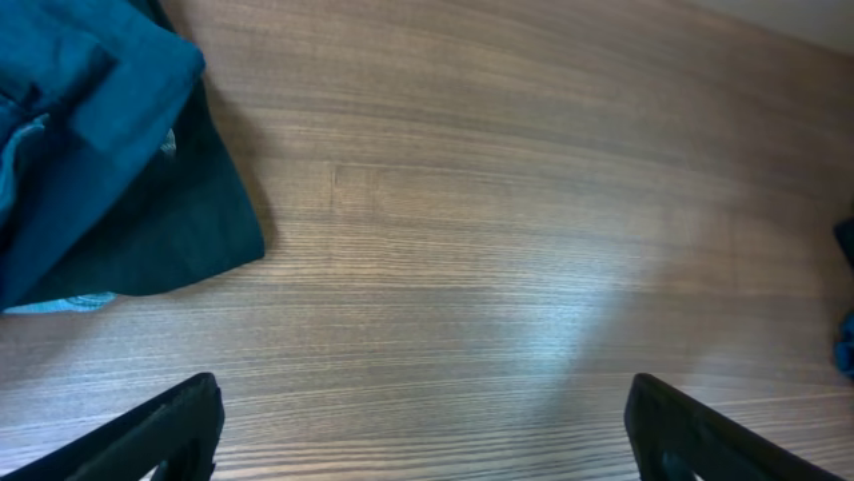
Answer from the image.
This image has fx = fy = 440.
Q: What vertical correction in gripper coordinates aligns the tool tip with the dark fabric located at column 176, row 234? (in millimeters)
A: Down 46mm
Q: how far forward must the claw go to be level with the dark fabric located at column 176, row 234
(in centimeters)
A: 18.0cm
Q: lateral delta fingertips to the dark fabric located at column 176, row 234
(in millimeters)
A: Left 162mm
